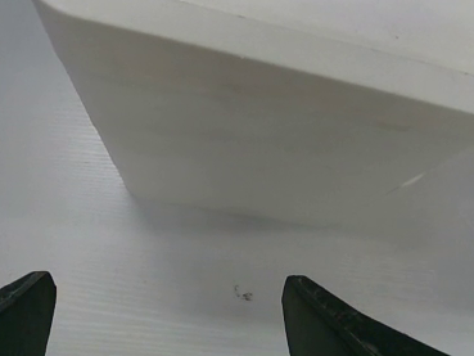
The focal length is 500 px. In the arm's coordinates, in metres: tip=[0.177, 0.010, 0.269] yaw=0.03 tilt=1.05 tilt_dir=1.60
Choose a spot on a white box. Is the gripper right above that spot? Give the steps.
White box: pixel (278, 64)
Going straight down, the gripper lands at: (176, 301)
Offset right in the image ≈ 0.036 m
Offset up in the image ≈ 0.071 m
Image right, in the arm's axes = (cos(yaw), sin(yaw)) = (cos(0.03), sin(0.03)) = (1.000, 0.030)
Image up, in the arm's axes = (-sin(yaw), cos(yaw)) = (-0.030, 1.000)
Move = offset right · image right + offset up · image up = 0.036 · (1.000, 0.030) + 0.071 · (-0.030, 1.000) = (0.034, 0.072) m
New position = tip + move = (0.177, 0.010) + (0.034, 0.072) = (0.211, 0.082) m
Distance to move = √(0.034² + 0.072²) = 0.080 m
Lined up (within 0.02 m)? 0.080 ≥ 0.02, so no
